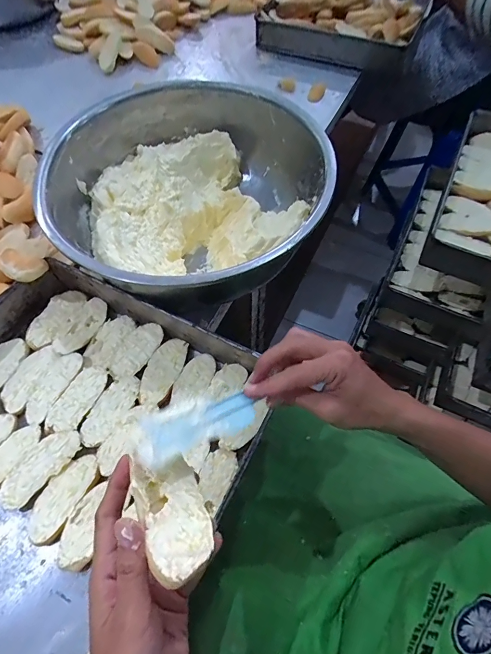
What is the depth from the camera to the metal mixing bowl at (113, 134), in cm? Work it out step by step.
Edge pixels: (32, 189), (335, 189)
Actual size parallel to the image plane ≈ 43.6 cm
Apparent size = 335 - 32 = 303 px
Focal length ≈ 360 px
Distance from the camera = focal length · actual size / apparent size = 360 · 43.6 / 303 = 51.8 cm
